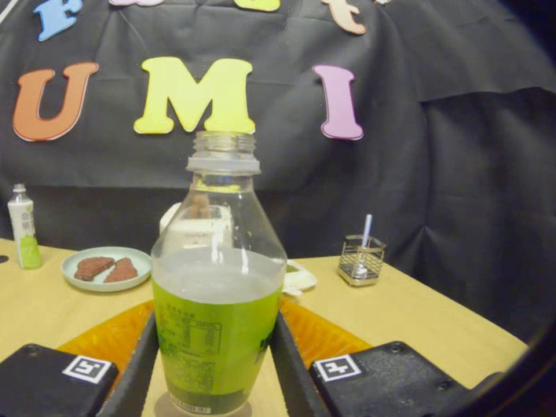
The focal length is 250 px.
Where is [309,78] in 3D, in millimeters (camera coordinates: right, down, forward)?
(129, -474, 718)

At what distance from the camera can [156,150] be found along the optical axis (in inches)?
23.14

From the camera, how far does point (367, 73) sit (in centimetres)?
77.0

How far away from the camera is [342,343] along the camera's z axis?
95 millimetres

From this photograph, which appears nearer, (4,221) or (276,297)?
(276,297)

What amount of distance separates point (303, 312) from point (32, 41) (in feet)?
3.795

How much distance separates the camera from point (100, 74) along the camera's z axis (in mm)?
506

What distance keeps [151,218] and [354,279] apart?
52.3 cm

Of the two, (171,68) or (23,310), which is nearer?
(23,310)

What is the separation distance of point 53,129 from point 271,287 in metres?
0.771

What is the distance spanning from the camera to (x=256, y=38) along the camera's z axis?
66.3cm

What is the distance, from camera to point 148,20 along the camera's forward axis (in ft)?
1.741

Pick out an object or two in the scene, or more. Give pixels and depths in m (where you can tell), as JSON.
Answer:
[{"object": "plate", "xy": [106, 269], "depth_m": 0.424}, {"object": "small bottle", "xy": [24, 227], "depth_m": 0.313}, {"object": "wire holder", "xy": [360, 260]}]

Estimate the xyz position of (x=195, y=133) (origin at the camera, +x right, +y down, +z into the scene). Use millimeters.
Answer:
(-214, -232, 622)

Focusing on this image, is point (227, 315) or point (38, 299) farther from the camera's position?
point (38, 299)

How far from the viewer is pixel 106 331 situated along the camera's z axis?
83 mm

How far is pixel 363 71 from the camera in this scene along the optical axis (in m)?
0.766

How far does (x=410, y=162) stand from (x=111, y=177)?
1.005 meters
